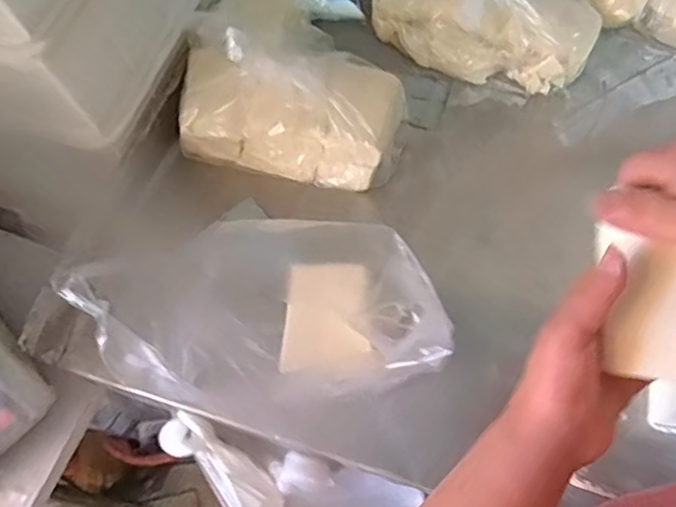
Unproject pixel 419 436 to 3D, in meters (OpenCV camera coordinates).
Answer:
(0.079, 0.175, 0.559)

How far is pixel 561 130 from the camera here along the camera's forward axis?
678 millimetres

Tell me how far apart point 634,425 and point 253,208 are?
17.13 inches

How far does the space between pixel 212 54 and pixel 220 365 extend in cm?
31.8

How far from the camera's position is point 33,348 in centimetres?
57.1

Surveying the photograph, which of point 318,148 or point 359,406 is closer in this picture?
point 359,406

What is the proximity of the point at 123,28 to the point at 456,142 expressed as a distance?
34.4 cm

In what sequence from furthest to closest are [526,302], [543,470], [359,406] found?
[526,302], [359,406], [543,470]

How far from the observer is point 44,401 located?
583 millimetres

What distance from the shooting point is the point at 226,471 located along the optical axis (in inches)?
23.38

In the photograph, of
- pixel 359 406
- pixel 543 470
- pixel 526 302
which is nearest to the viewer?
pixel 543 470

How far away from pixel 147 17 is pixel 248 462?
0.45 m

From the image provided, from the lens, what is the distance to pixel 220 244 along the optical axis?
0.56 metres

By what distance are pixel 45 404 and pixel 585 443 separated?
1.596 ft

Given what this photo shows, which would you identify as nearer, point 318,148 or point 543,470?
point 543,470

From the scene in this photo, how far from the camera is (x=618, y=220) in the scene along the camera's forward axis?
0.33 m

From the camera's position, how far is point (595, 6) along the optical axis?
73.0cm

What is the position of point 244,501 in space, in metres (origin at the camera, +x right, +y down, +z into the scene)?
(-0.090, 0.248, 0.597)

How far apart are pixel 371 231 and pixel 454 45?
281 mm

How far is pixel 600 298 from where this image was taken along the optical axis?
0.31m

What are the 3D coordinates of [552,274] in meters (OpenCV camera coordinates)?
(0.228, 0.023, 0.619)

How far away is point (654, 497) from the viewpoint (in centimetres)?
35.2

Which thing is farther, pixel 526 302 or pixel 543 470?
pixel 526 302
